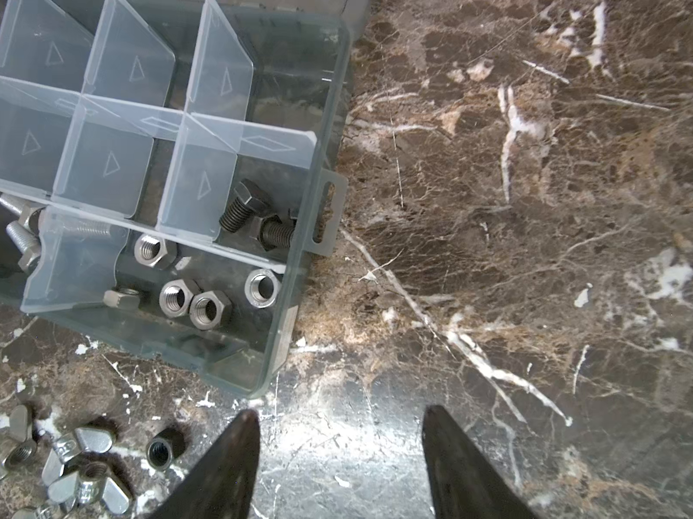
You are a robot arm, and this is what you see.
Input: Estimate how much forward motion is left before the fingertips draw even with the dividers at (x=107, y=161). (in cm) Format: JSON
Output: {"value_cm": 13.8}
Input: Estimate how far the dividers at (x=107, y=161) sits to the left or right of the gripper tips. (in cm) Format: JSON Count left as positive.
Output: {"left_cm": 15.3}
